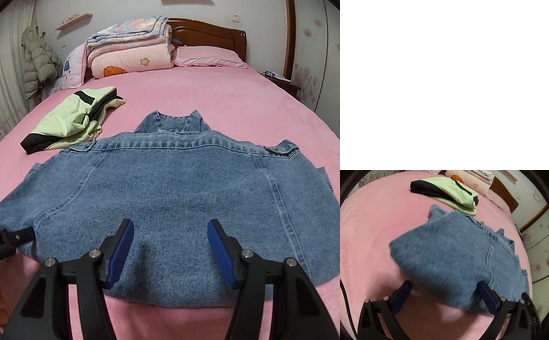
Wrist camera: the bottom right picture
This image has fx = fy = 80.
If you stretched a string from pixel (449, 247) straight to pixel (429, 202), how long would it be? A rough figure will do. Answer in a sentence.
The distance from pixel (449, 247) to pixel (429, 202) is 7 inches.
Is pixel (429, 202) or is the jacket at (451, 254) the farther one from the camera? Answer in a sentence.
From the camera's viewpoint, the farther of pixel (429, 202) and the jacket at (451, 254) is pixel (429, 202).
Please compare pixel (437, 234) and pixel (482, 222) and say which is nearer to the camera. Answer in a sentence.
In the depth comparison of pixel (437, 234) and pixel (482, 222), the closer one is pixel (437, 234).
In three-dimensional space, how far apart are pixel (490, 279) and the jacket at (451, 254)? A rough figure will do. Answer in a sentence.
From pixel (490, 279) to the jacket at (451, 254) it is 3 inches.
